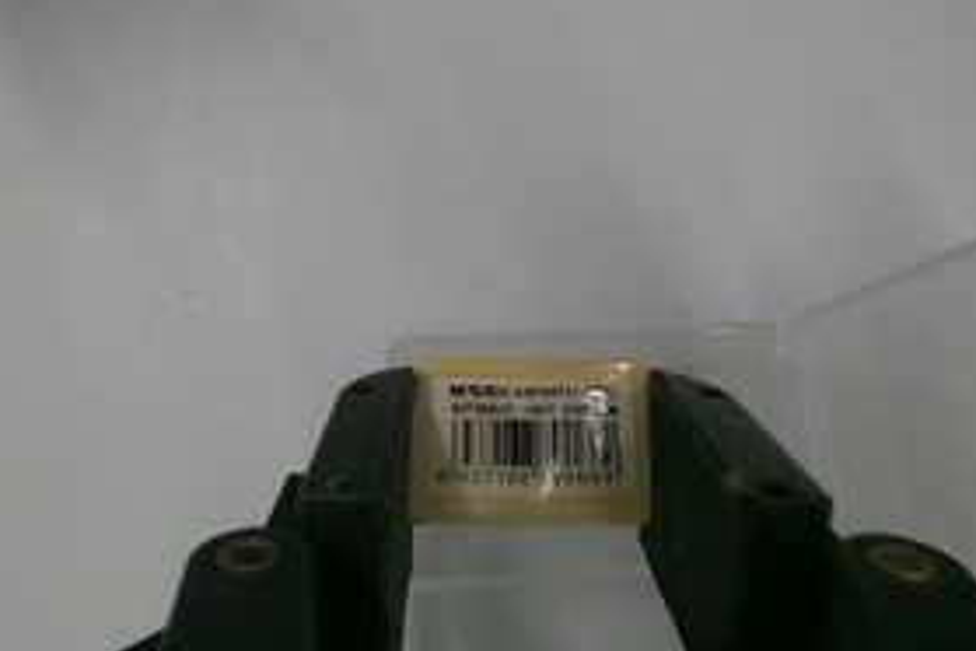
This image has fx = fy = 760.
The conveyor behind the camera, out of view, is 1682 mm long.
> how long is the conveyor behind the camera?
The conveyor is 1682 mm long.
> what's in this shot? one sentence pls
Dark gripper jaws are holding a small yellowish block with a white barcode label, with a clear plastic container behind it on a whitish surface.
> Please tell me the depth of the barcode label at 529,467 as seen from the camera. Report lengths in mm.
86 mm
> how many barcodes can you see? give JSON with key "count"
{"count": 1}
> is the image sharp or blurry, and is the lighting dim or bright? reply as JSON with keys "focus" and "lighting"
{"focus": "blurry", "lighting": "dim"}
